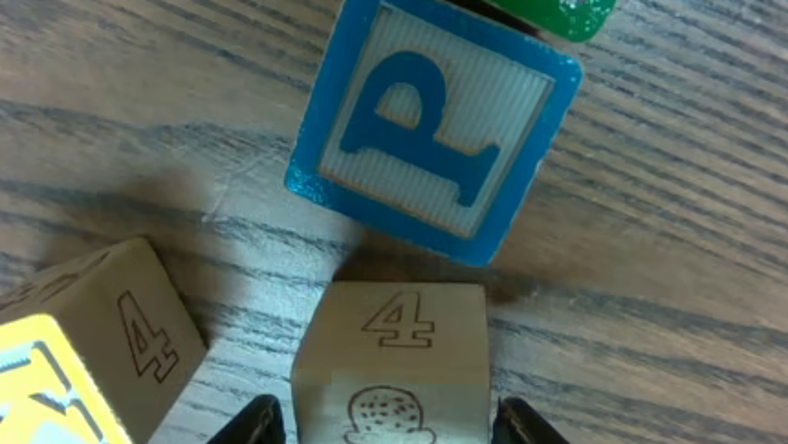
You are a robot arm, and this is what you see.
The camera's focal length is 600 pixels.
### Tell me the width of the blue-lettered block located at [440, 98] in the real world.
I'd put it at 29 millimetres.

